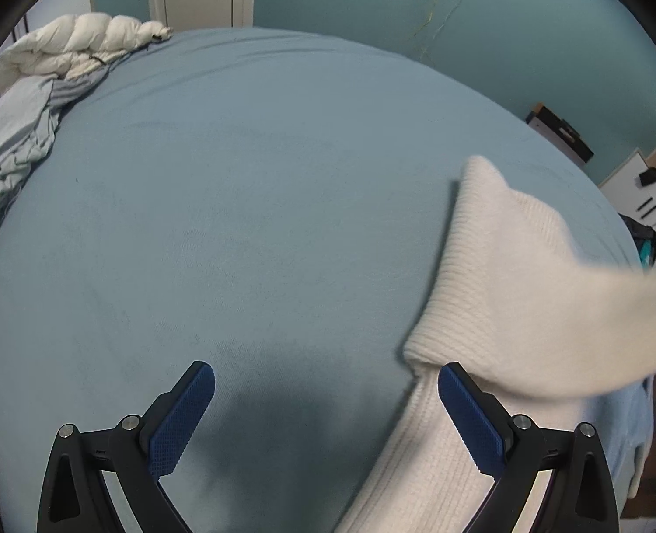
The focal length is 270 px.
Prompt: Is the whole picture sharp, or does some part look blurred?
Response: Mostly sharp, with blur on the pale fabric at right

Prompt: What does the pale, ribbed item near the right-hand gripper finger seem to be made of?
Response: Knitted fabric

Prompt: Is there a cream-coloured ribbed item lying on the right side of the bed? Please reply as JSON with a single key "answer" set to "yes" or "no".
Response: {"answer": "yes"}

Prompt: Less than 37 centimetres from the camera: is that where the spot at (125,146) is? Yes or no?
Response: Yes.

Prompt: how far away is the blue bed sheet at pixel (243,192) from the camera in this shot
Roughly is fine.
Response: Somewhere near 17 centimetres.

